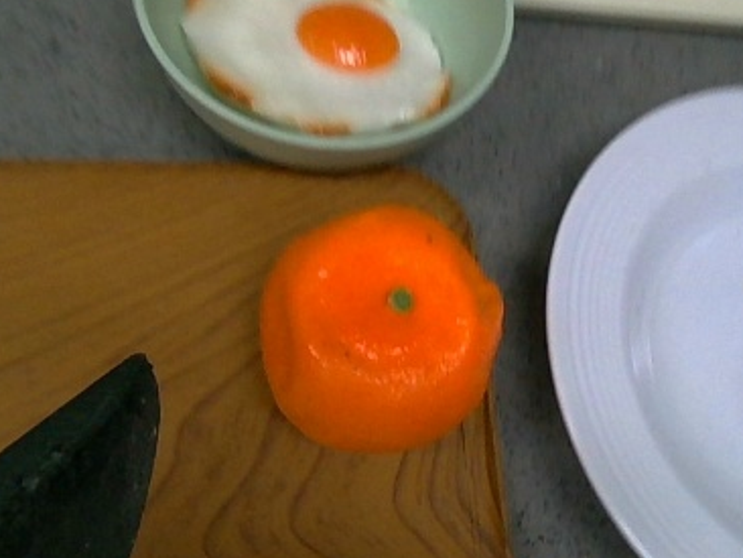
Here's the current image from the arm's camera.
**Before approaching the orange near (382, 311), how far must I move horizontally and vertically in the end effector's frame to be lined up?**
1.9 cm to the left; 6.0 cm down

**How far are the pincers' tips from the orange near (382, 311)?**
Approximately 12.1 cm

